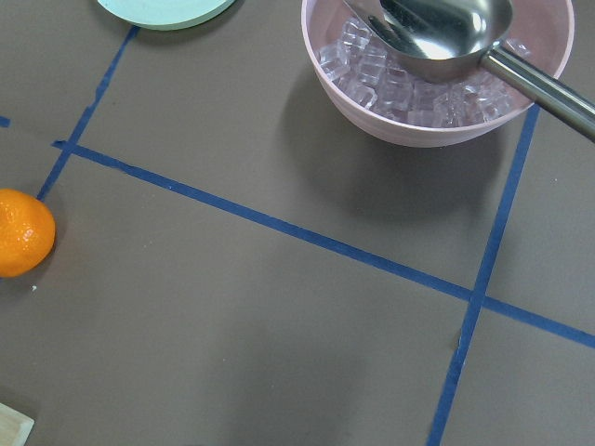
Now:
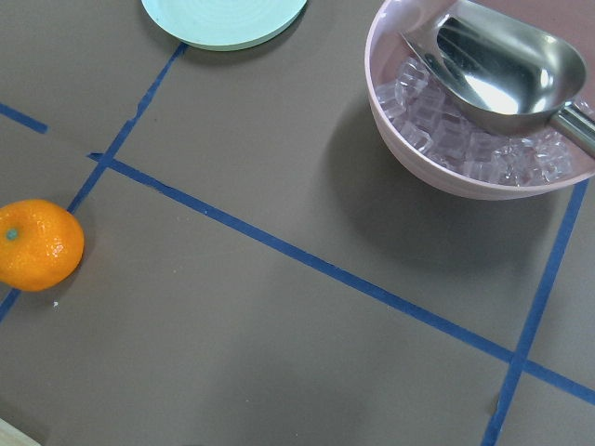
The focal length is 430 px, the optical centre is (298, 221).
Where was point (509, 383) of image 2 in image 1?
[469, 319]
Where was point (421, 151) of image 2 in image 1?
[367, 107]
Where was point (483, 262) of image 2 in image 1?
[439, 209]
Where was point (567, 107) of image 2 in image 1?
[495, 47]
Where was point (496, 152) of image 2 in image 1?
[438, 100]
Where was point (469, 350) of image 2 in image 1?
[431, 293]
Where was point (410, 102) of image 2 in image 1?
[355, 61]
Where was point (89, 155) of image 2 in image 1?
[53, 144]
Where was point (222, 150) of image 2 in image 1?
[181, 126]
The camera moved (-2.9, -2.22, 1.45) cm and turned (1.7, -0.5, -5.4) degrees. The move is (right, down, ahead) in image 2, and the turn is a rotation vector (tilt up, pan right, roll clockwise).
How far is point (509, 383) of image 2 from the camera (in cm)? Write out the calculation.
Same point in image 1: (469, 319)
Lens distortion: small
With the camera's turn undone = (469, 319) rotated by (-1.7, 0.5, 5.4) degrees = (464, 349)
Parallax in x = 464 - 509 = -45 px
Pixels from centre = 464 - 298 = 166 px
Depth = (focal length * move right - pixels from centre * move ahead) / parallax = (430 * (-2.9) - 166 * 1.45) / (-45) = (-1247 - 240.7) / (-45) = -1487.7 / (-45) = 33.1 cm
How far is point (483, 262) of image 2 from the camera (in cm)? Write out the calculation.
Same point in image 1: (439, 209)
Lens distortion: small
With the camera's turn undone = (439, 209) rotated by (-1.7, 0.5, 5.4) degrees = (443, 235)
Parallax in x = 443 - 483 = -40 px
Pixels from centre = 443 - 298 = 145 px
Depth = (focal length * move right - pixels from centre * move ahead) / parallax = (430 * (-2.9) - 145 * 1.45) / (-40) = (-1247 - 210.25) / (-40) = -1457.25 / (-40) = 36.4 cm
